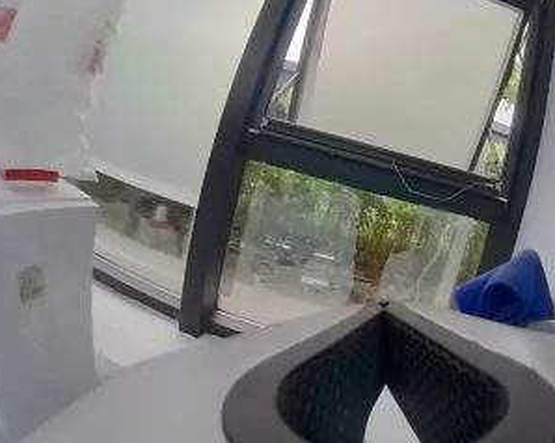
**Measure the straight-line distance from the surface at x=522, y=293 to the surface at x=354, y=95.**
Approximately 38.5 inches

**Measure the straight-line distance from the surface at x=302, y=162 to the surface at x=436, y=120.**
Approximately 21.6 inches

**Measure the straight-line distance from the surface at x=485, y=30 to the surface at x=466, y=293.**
Approximately 43.9 inches

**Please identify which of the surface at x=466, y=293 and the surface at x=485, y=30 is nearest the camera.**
The surface at x=466, y=293

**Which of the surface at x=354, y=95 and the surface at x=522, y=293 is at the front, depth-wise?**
The surface at x=522, y=293

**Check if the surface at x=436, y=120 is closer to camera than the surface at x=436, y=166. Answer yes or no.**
No

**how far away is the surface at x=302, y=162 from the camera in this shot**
Approximately 33.2 inches

